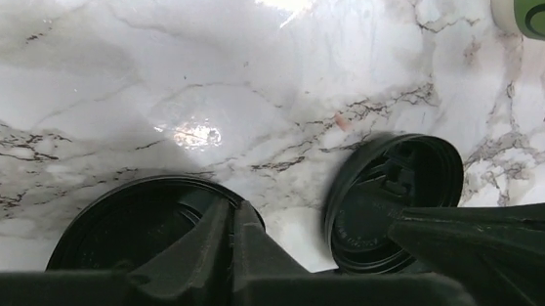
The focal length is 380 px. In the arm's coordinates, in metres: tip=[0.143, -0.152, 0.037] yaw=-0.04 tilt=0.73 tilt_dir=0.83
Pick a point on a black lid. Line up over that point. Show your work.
Black lid: pixel (397, 172)
Where the gripper would land: (211, 190)
Offset right in the image ≈ 0.118 m
Offset up in the image ≈ -0.014 m (measured in the arm's xy plane; from this camera angle, the point appears above the landing spot)
Image right, in the arm's axes = (cos(yaw), sin(yaw)) = (cos(-0.04), sin(-0.04)) = (0.999, -0.040)
Image up, in the arm's axes = (-sin(yaw), cos(yaw)) = (0.040, 0.999)
Move = offset right × image right + offset up × image up = 0.118 × (0.999, -0.040) + (-0.014) × (0.040, 0.999) = (0.117, -0.019) m
Goal = tip + move = (0.143, -0.152) + (0.117, -0.019) = (0.260, -0.171) m
Length of the move = √(0.117² + (-0.019)²) = 0.119 m
Already lined up (within 0.02 m)? 0.119 ≥ 0.02, so no
